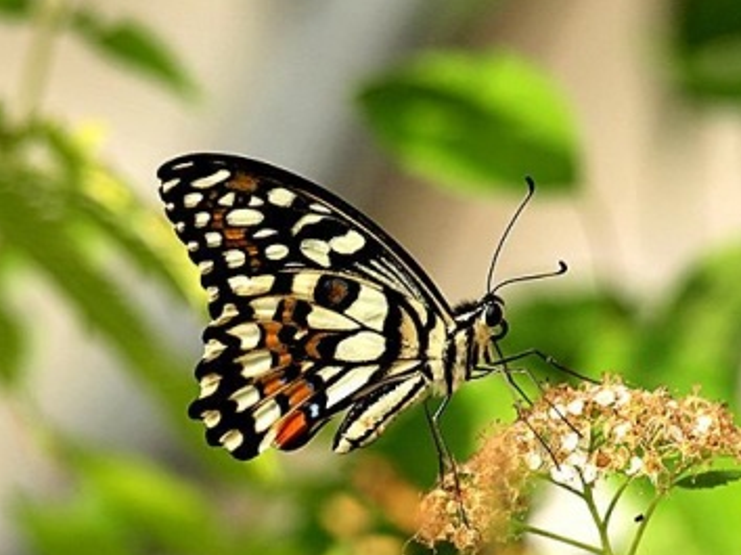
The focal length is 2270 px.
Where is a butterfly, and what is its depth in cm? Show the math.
Location: (312, 313)
Edge pixels: (158, 174), (442, 409)
Size in the image = √((442 − 158)² + (409 − 174)²) = 369 px
Physical size ≈ 5.2 cm
Depth = focal length × physical size ÷ size in the image = 2270 × 5.2 ÷ 369 = 32.0 cm
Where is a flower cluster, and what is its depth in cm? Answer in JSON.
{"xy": [580, 453], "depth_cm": 28.7}
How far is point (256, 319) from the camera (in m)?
0.317
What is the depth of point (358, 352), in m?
0.315
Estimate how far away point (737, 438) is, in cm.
28.6
